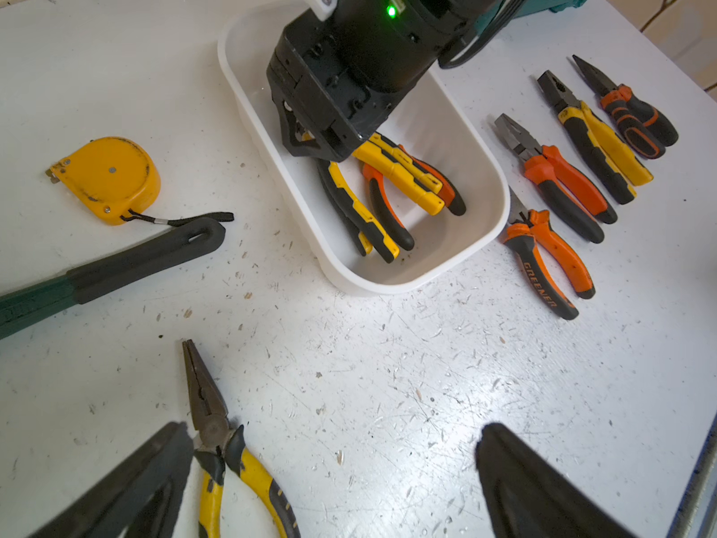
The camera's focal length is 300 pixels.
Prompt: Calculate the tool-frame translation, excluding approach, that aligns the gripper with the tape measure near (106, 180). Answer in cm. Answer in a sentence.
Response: Move the gripper 17.1 cm to the left and 4.0 cm up.

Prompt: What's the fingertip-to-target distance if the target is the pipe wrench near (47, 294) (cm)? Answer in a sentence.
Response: It measures 22.5 cm.

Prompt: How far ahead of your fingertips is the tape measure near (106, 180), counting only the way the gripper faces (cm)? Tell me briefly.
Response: 16.5 cm forward.

